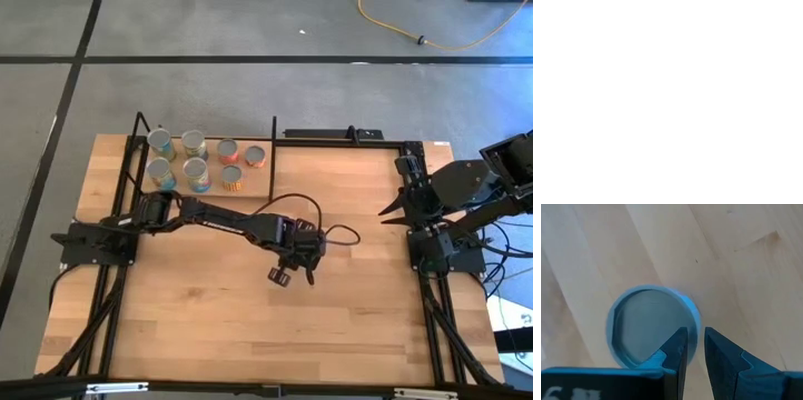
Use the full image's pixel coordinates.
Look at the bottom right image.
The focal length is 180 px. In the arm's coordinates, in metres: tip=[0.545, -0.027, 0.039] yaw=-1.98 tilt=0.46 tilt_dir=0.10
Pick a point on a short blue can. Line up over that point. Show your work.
Short blue can: pixel (650, 325)
Spot straight below the gripper: (699, 331)
Error right in the image ≈ -0.040 m
Error up in the image ≈ 0.004 m
Image right, in the arm's axes = (cos(yaw), sin(yaw)) = (cos(-1.98), sin(-1.98)) = (-0.398, -0.917)
Image up, in the arm's axes = (-sin(yaw), cos(yaw)) = (0.917, -0.398)
Move = error right × image right + error up × image up = -0.040 × (-0.398, -0.917) + 0.004 × (0.917, -0.398) = (0.020, 0.035) m
Goal = tip + move = (0.545, -0.027) + (0.020, 0.035) = (0.565, 0.008) m
Length of the move = √(0.020² + 0.035²) = 0.040 m
Lined up before the move (within 0.02 m)? 0.040 ≥ 0.02, so no
